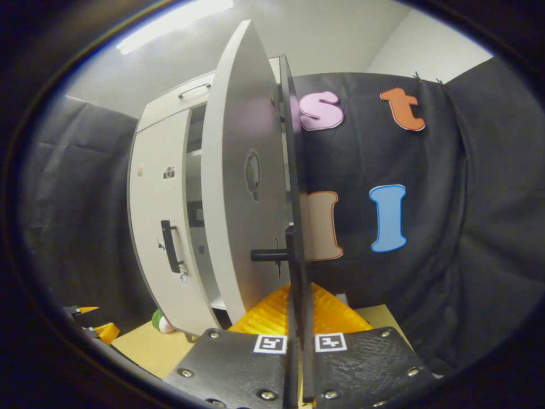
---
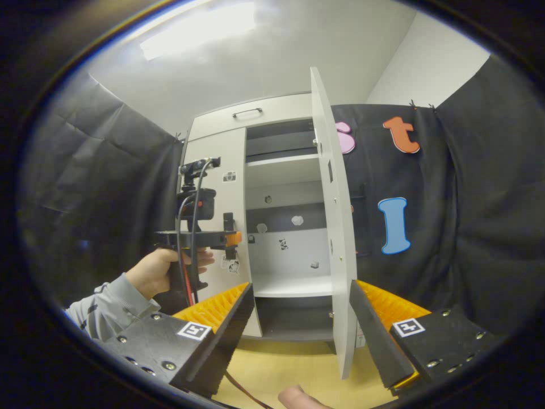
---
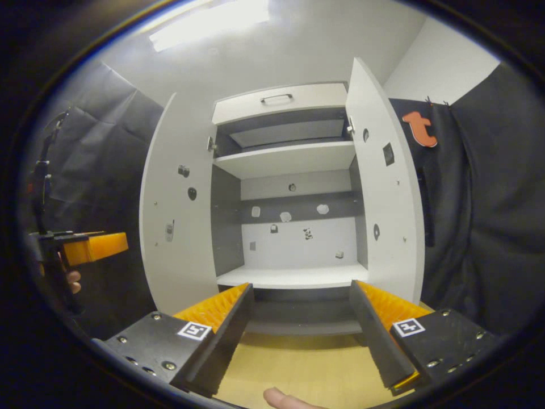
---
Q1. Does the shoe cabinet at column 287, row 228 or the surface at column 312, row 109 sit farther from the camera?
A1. My answer is the shoe cabinet at column 287, row 228.

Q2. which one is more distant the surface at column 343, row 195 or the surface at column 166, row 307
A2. The surface at column 343, row 195 is the more distant one.

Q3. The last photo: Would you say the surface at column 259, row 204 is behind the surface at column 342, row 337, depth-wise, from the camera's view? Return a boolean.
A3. true

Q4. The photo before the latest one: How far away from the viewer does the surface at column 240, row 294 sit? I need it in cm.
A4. Its depth is about 13.2cm.

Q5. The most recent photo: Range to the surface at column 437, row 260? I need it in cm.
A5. The surface at column 437, row 260 sits about 60.4cm away.

